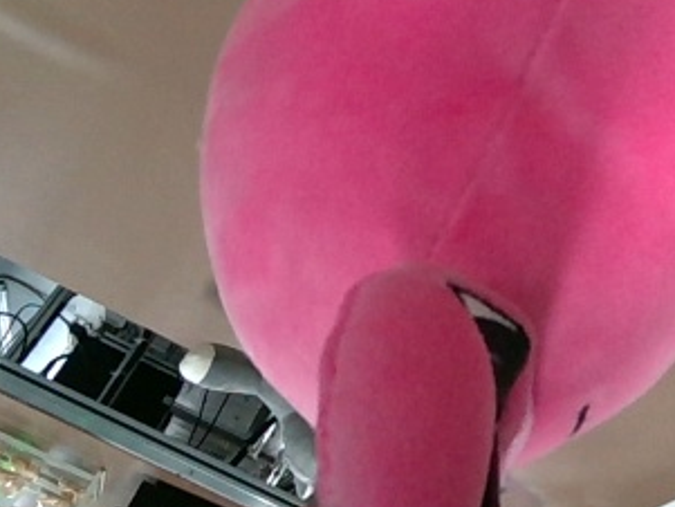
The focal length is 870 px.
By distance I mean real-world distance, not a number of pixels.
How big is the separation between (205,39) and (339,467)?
2.362 ft

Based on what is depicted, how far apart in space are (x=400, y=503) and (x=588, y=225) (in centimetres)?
7.6

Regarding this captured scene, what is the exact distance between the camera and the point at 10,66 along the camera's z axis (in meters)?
0.969

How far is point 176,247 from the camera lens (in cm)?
114.0

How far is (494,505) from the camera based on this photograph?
13.4cm

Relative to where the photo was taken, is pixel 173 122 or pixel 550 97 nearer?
pixel 550 97

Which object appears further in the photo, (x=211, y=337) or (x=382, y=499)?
(x=211, y=337)

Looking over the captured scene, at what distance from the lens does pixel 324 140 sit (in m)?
0.187

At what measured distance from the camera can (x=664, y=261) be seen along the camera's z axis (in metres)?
0.180

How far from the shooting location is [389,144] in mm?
180

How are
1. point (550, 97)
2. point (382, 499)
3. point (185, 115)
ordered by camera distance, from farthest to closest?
1. point (185, 115)
2. point (550, 97)
3. point (382, 499)

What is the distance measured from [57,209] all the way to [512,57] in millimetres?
1091

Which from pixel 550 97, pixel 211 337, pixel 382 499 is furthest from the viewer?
pixel 211 337

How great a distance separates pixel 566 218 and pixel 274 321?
0.068 metres

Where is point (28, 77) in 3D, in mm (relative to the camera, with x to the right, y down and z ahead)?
(-323, -188, 973)

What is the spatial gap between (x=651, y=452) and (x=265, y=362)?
38.16 inches

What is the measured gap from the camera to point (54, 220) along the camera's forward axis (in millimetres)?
1220

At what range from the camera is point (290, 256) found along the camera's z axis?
192 millimetres

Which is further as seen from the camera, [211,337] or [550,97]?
[211,337]

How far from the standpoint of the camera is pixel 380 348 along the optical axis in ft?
0.435

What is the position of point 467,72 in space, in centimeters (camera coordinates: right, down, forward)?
(2.7, -3.8, 17.7)

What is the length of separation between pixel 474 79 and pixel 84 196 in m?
1.012

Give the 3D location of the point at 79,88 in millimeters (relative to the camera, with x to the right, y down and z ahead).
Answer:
(-264, -173, 948)
